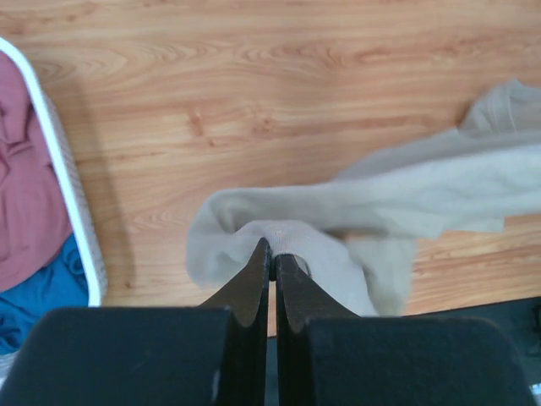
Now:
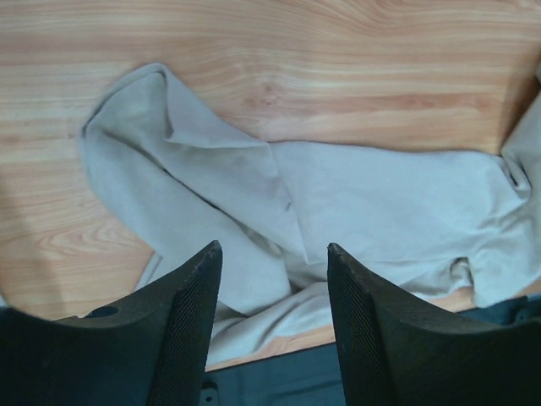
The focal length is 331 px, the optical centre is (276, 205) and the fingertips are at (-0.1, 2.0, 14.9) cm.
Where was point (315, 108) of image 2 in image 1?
[299, 131]
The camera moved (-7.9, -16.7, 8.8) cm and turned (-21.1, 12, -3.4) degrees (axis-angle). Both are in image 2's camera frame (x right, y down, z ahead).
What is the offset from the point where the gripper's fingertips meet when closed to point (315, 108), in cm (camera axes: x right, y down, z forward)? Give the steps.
Same point in image 1: (299, 131)
Lens distortion: small
Without the rotation = (299, 131) rotated by (21.1, -12, 3.4) degrees = (236, -18)
Disparity in y = -18 - 108 = -126 px
Pixels from centre = -18 - 205 = -223 px
Depth = (focal length · move down - pixels from centre · move ahead) / disparity = (331 · (-16.7) - (-223) · 8.8) / (-126) = (-5527.7 - (-1962.4)) / (-126) = -3565.3 / (-126) = 28.3 cm
Right of the camera = (x - centre x) · depth / focal length = (315 - 276) · 28.3 / 331 = 3.3 cm
Down from the camera = (y - centre y) · depth / focal length = (108 - 205) · 28.3 / 331 = -8.3 cm
From the fingertips = (right, down, depth) - fingertips = (3.3, -8.3, 28.3) - (-0.1, 2.0, 14.9) = (3.4, -10.3, 13.4) cm
Would closing now pinch that exact spot? no
